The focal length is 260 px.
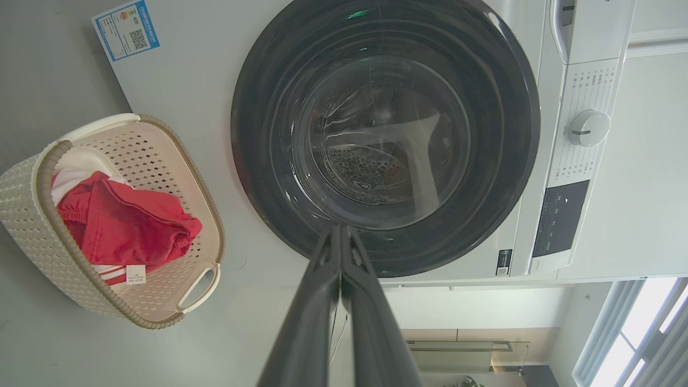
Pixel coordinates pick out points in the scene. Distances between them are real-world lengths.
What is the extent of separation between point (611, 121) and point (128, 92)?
757 mm

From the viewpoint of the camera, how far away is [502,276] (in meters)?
0.507

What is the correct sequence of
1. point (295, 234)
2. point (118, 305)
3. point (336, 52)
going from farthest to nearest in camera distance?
point (295, 234), point (336, 52), point (118, 305)

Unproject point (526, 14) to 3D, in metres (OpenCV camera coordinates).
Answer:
(0.219, -0.237, 0.303)

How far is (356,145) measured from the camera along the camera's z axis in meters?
0.465

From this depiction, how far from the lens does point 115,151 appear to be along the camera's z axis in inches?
14.36

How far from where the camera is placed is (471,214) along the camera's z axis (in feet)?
1.410

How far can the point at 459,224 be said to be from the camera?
0.439m

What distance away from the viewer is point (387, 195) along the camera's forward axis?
489 millimetres

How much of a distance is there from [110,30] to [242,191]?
322 millimetres

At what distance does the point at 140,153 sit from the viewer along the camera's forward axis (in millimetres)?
386

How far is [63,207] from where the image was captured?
1.047 ft

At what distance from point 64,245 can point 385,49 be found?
44.1 cm

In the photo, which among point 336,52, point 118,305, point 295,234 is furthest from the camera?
point 295,234

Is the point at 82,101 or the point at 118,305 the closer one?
the point at 118,305

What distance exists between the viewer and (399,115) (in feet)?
1.416

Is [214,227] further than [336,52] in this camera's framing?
Yes

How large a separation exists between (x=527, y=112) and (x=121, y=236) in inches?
22.80

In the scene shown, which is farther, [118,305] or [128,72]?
[128,72]

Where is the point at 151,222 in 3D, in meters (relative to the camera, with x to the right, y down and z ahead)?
(-0.275, 0.018, 0.362)

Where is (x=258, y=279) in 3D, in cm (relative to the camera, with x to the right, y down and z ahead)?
(-19.5, 15.8, 58.4)

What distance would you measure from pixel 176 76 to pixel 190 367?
23.27 inches

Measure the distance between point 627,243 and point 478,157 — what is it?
339mm
